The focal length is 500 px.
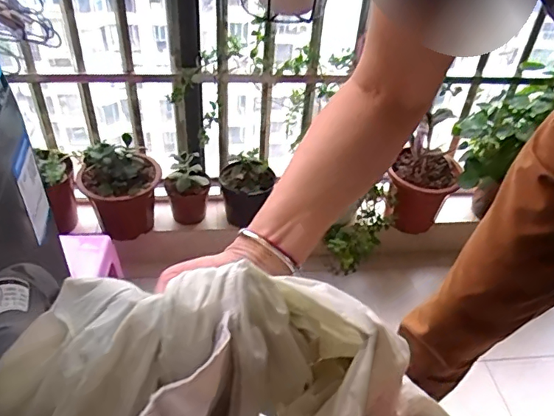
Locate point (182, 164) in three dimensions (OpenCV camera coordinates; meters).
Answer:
(-0.228, -0.106, 1.194)

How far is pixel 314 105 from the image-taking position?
1213mm

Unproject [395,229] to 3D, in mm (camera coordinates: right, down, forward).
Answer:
(304, 54, 1274)

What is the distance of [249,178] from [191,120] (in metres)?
0.201

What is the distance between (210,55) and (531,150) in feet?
2.449

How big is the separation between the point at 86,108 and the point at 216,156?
0.335 metres

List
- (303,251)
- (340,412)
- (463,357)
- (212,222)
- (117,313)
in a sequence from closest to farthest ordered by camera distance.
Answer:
(117,313) < (340,412) < (303,251) < (463,357) < (212,222)

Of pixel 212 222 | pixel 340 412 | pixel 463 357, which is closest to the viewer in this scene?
pixel 340 412

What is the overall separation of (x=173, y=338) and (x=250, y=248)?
12.8cm

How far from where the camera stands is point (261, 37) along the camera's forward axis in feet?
3.651

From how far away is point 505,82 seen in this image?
1.223 metres

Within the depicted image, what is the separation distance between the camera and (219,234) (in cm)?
127.5

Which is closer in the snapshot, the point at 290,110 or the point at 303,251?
the point at 303,251

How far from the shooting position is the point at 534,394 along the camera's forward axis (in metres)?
1.141

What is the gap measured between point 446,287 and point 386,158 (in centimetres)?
27.7

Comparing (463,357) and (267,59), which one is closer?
(463,357)

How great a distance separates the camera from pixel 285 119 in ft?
4.015

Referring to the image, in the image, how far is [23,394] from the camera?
0.356 m

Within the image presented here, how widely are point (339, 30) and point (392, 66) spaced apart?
2.557 feet

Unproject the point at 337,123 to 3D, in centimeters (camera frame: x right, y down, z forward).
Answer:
(5.4, -7.6, 44.5)

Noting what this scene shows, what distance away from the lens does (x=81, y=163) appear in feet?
3.834

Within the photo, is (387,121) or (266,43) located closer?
(387,121)

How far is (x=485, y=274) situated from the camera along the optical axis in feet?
1.977
